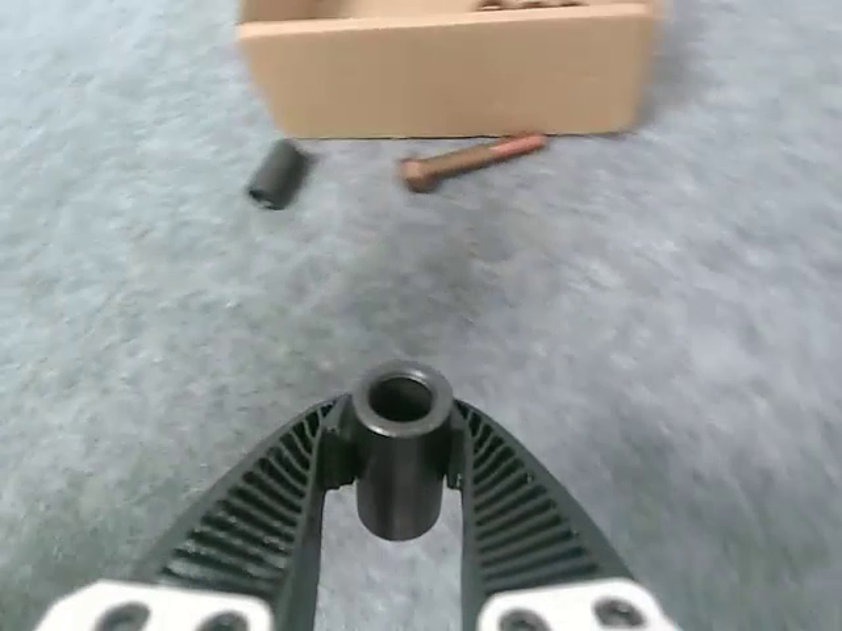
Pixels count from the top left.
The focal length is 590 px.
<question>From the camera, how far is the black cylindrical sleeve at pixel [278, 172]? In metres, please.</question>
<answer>0.298</answer>
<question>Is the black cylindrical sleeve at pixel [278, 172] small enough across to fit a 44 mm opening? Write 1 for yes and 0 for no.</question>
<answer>1</answer>
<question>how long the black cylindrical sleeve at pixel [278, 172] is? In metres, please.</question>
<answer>0.035</answer>
